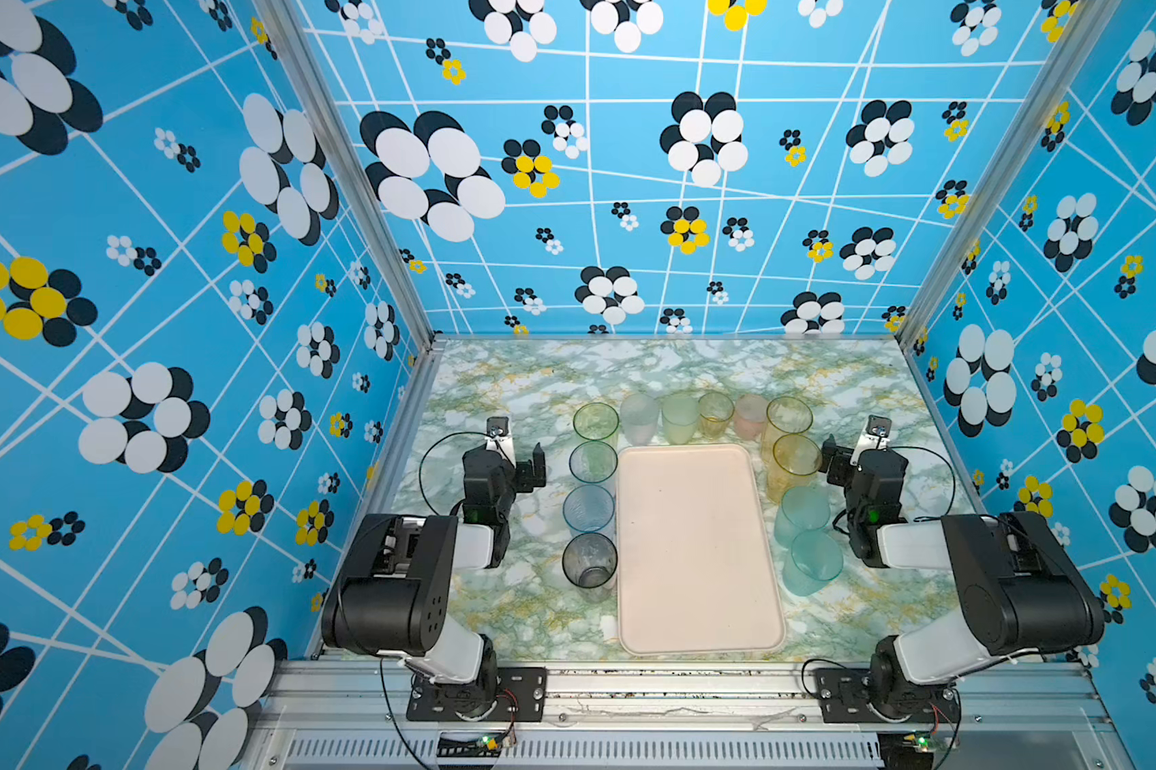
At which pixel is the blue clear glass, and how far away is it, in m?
(590, 507), 0.864 m
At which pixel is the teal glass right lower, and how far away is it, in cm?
(811, 565), 87.3 cm
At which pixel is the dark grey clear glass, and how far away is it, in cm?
(589, 566), 86.4 cm
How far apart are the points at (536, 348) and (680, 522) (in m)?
0.56
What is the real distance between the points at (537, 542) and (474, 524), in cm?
25.9
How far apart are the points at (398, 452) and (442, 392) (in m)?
0.16
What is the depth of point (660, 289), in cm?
117.5
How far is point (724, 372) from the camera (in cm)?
116.4
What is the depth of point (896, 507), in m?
0.73
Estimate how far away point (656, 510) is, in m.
0.94
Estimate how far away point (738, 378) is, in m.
1.14
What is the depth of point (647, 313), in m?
1.24
